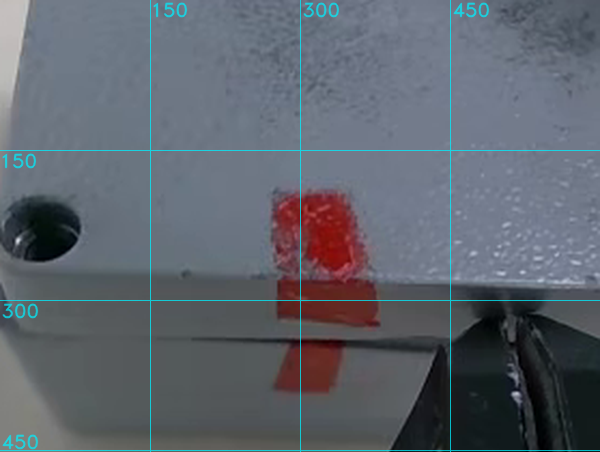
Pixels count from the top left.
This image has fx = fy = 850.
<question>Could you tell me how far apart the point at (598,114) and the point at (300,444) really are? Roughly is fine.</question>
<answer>Around 3 inches.</answer>
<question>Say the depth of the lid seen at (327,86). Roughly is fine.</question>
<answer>Around 4 inches.</answer>
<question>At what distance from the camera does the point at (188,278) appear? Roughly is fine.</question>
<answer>Around 4 inches.</answer>
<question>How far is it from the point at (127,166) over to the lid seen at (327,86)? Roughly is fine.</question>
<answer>Around 1 inch.</answer>
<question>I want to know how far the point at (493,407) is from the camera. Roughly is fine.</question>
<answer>Around 3 inches.</answer>
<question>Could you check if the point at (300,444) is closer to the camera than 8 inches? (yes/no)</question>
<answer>Yes.</answer>
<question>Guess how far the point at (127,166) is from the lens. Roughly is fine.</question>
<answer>Around 4 inches.</answer>
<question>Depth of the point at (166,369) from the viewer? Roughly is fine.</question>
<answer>Around 4 inches.</answer>
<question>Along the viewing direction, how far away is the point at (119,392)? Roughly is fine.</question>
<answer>Around 5 inches.</answer>
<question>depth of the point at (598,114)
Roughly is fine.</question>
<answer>Around 4 inches.</answer>
